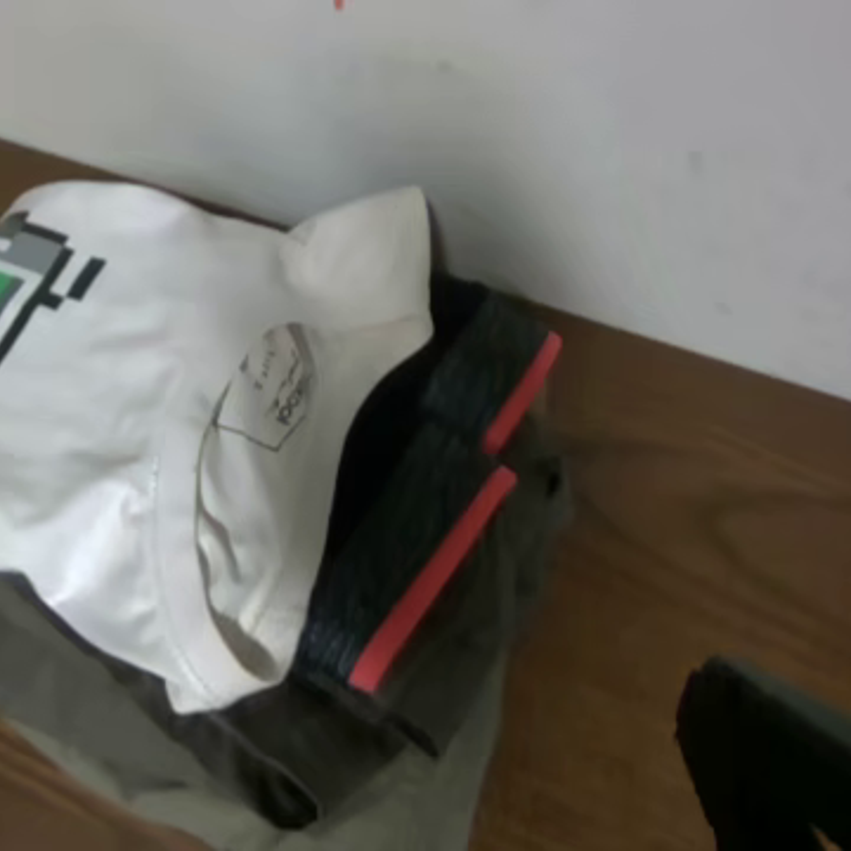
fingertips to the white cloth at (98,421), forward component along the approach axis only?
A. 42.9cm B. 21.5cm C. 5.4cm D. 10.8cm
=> B. 21.5cm
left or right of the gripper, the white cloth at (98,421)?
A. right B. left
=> B. left
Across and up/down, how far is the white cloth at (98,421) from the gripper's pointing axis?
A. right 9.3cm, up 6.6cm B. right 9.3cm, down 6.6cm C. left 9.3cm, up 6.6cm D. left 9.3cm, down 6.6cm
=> D. left 9.3cm, down 6.6cm
